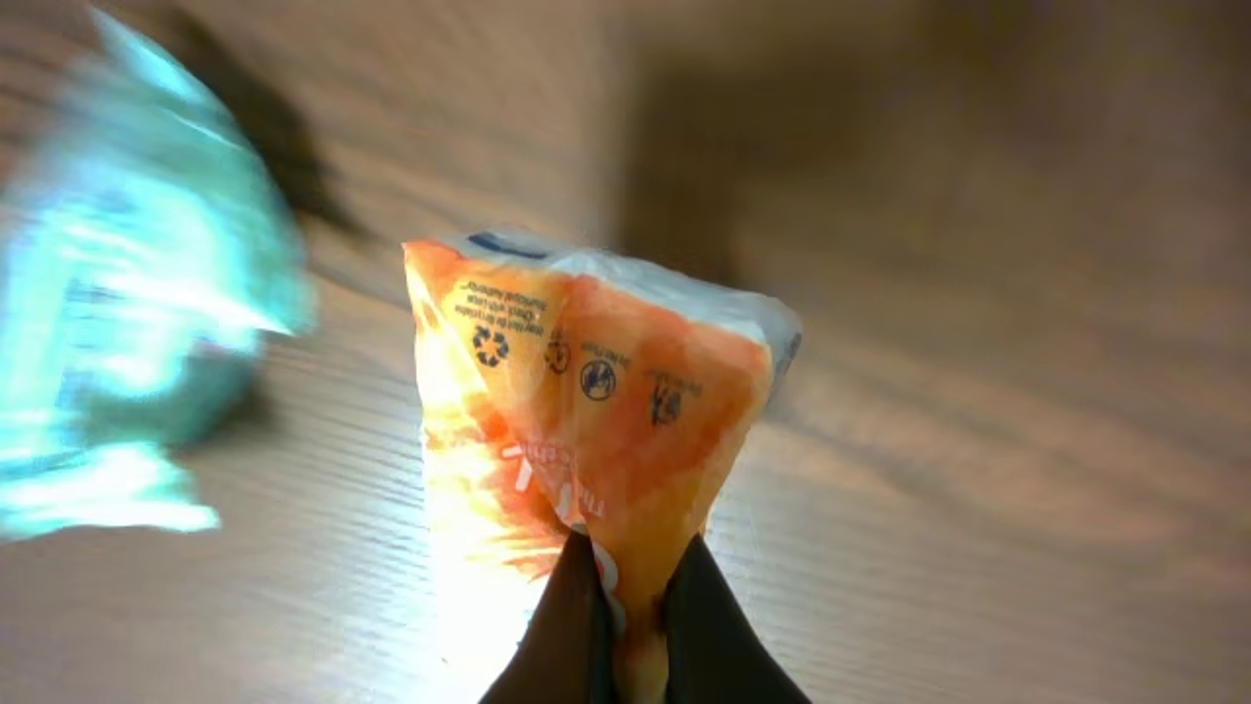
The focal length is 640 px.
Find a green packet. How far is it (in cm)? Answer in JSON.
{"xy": [153, 282], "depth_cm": 12.7}
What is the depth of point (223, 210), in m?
0.13
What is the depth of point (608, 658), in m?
0.07
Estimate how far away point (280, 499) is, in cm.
18.0
